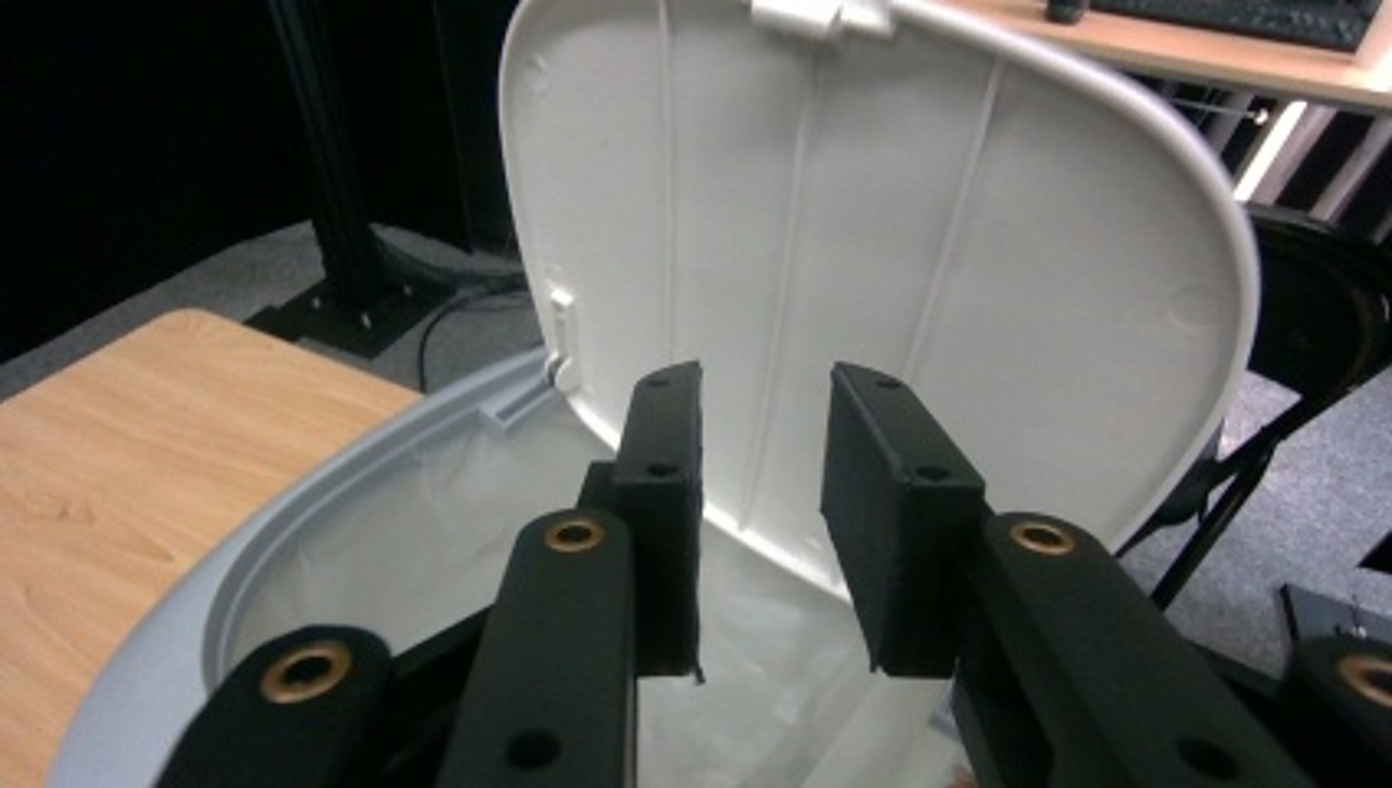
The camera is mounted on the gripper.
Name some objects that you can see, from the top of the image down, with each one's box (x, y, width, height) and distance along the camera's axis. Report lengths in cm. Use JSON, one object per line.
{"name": "white plastic lid", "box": [499, 0, 758, 588], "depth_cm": 12.2}
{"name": "black metal stand", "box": [250, 0, 206, 358], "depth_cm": 159.3}
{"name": "gray trash bin", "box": [53, 0, 1204, 785], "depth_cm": 14.9}
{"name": "black chair", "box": [1120, 207, 272, 400], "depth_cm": 57.8}

